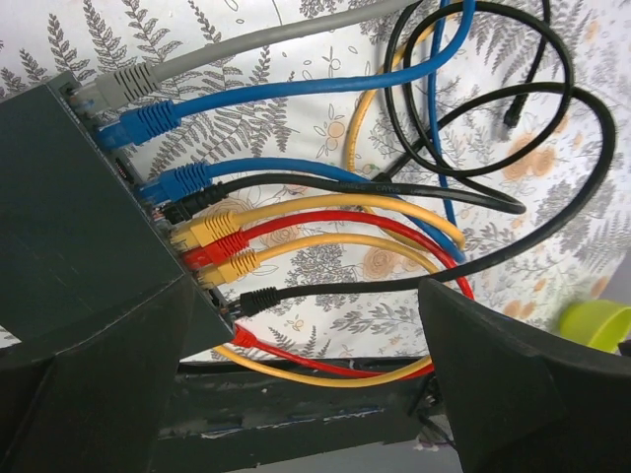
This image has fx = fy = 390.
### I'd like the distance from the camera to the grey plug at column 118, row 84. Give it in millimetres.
152

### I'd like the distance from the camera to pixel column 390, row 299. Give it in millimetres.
370

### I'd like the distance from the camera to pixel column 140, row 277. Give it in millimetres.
194

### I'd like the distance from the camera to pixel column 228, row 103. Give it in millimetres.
165

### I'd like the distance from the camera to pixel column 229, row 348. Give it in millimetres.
304

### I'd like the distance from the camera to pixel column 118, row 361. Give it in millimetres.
93

